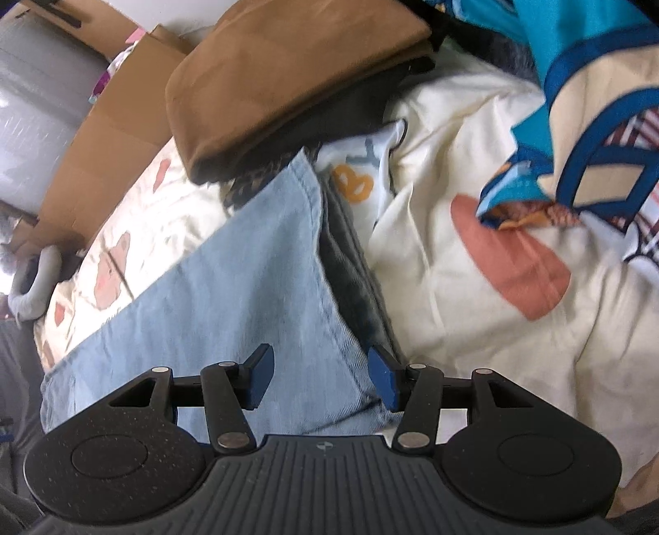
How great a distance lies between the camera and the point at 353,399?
189 millimetres

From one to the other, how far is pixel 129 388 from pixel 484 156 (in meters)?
0.228

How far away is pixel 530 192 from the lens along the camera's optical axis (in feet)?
0.427

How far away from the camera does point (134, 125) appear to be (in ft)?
1.638

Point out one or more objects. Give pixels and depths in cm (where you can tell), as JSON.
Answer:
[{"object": "teal patterned cloth", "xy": [576, 103]}, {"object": "jeans", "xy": [247, 279], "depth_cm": 27.0}, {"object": "folded brown garment", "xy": [288, 74], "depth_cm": 22.8}]

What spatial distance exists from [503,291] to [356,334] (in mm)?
100

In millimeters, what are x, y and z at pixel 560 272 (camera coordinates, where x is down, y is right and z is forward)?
(-3, 138, 143)

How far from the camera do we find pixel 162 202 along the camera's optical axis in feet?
1.509

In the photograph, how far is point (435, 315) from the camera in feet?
0.606

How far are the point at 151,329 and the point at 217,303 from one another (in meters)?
0.135

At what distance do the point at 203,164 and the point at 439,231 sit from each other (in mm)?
215

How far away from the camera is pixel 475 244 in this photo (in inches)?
6.98

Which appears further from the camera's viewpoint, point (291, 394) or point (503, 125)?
point (291, 394)

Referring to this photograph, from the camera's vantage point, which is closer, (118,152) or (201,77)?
(201,77)

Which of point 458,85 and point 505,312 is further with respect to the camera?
point 458,85

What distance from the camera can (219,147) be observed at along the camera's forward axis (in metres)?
0.250

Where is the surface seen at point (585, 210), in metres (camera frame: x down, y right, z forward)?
(-0.031, 0.119, 0.101)

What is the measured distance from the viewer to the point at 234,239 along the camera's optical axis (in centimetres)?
29.2
